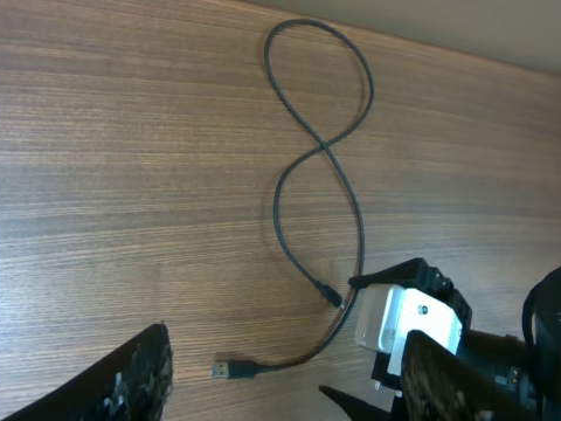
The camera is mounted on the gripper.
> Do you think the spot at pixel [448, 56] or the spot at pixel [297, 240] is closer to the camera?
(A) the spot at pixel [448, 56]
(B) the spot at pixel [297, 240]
B
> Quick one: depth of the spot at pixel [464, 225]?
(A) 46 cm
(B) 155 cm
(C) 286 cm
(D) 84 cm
A
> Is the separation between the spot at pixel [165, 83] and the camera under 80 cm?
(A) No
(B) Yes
B
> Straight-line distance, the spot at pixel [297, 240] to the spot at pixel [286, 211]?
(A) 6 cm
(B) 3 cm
B
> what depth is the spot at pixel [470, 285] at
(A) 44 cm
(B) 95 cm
A
